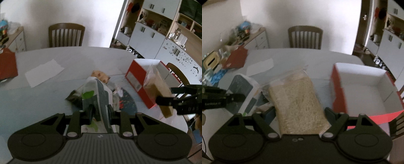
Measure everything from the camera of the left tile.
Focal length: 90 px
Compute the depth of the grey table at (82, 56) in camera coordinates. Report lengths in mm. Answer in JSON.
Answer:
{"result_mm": 509}
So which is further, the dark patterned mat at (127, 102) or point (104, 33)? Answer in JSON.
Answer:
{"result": "point (104, 33)"}
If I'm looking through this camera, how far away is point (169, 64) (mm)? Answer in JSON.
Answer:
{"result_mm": 886}
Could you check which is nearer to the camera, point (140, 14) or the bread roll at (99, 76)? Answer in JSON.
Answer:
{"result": "bread roll at (99, 76)"}
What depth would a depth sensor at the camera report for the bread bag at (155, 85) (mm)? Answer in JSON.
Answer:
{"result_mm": 162}
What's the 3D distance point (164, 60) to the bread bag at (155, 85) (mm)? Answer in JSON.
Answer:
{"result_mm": 2095}
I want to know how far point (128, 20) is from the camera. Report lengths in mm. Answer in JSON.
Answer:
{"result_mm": 2537}
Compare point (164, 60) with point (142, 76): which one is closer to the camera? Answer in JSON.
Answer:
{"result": "point (142, 76)"}
